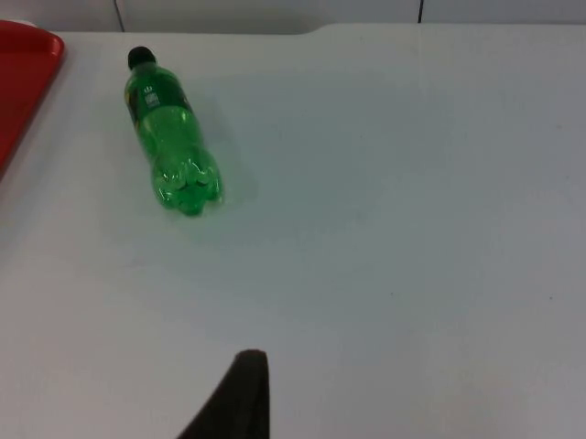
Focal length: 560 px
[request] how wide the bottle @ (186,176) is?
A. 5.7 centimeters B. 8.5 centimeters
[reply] A. 5.7 centimeters
